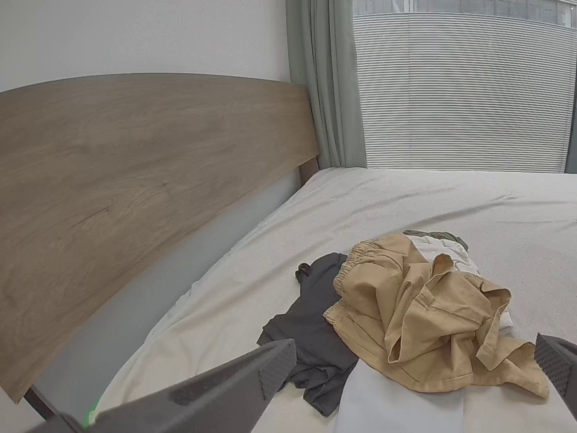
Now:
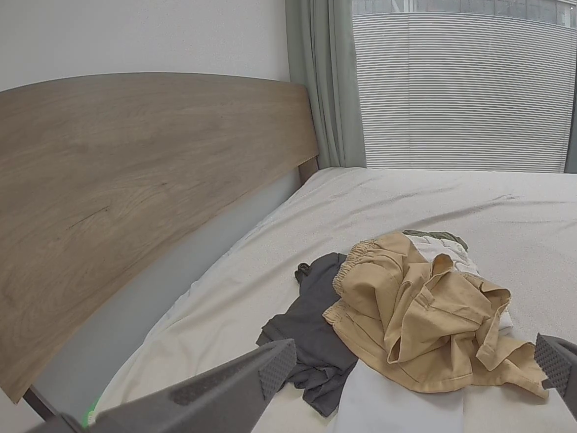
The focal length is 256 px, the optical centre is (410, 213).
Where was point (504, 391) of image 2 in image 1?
[504, 391]
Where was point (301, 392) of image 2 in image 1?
[301, 391]
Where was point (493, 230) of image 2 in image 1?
[493, 230]
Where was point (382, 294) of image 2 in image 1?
[383, 294]
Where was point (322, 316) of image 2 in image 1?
[322, 316]
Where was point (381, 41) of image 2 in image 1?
[383, 41]
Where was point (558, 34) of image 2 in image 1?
[559, 34]
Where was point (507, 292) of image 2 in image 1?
[507, 292]
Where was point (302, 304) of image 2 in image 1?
[303, 304]
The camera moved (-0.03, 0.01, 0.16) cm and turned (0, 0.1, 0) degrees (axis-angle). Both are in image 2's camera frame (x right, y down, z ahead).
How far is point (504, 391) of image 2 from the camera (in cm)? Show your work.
Match in image 1: (504, 391)
Lens distortion: too large to triangulate
Depth by eye: about 30.4 cm
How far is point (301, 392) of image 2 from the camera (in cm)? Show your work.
Match in image 1: (301, 391)
Lens distortion: too large to triangulate
Depth by eye: about 29.2 cm
